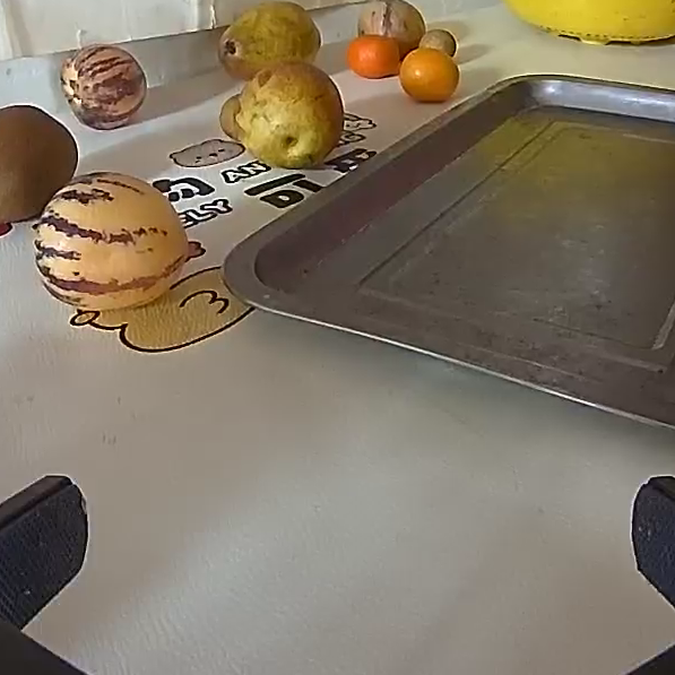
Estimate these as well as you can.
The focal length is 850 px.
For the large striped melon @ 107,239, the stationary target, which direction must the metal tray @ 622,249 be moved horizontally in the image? Left.
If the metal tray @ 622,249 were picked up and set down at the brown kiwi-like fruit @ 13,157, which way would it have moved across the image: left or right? Left.
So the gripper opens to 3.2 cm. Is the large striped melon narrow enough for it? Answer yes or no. No.
